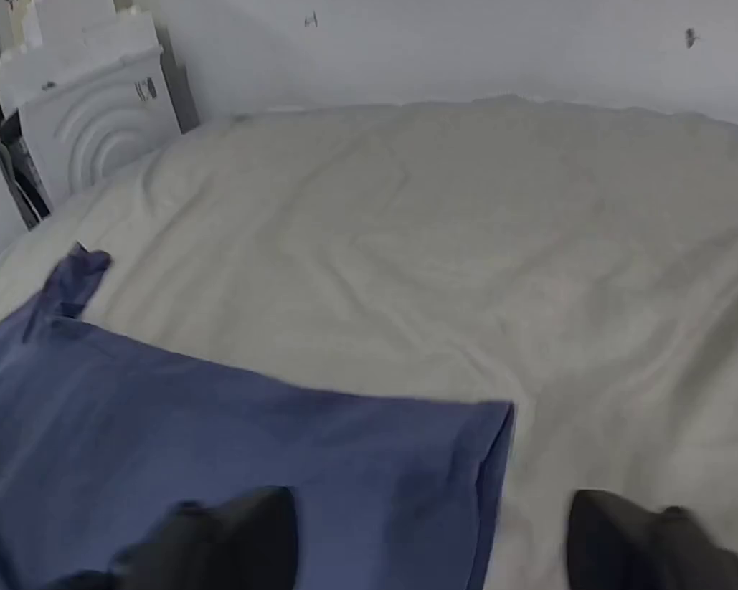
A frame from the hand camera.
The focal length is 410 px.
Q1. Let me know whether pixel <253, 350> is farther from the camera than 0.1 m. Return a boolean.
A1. true

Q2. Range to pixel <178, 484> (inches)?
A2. 8.2 in

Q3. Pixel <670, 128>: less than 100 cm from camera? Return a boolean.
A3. true

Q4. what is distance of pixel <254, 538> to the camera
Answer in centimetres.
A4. 8.0 cm

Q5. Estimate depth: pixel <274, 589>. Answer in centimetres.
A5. 8.3 cm

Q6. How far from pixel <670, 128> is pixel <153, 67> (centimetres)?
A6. 151.7 cm

